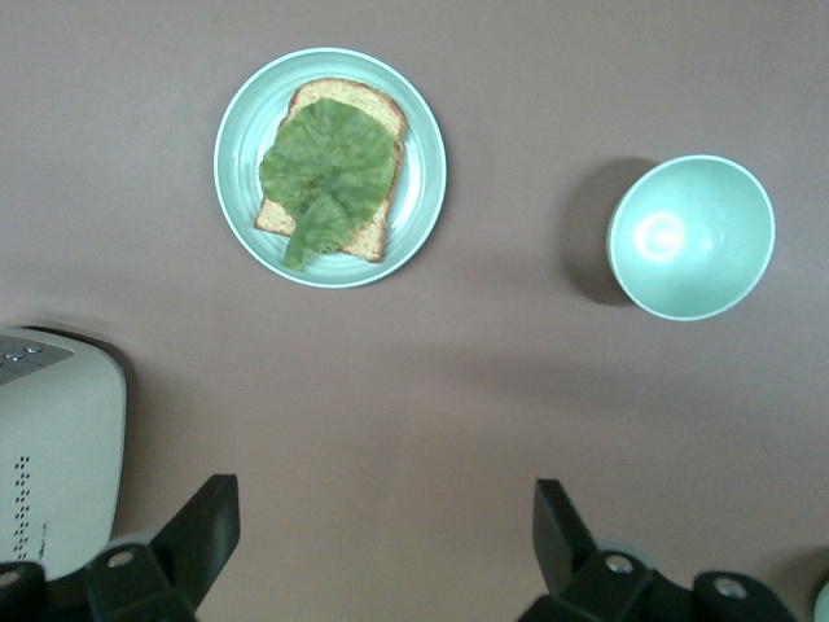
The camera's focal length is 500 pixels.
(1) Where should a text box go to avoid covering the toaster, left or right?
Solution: right
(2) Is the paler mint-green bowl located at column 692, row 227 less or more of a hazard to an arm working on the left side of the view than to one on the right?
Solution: less
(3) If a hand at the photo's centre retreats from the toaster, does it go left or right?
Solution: right
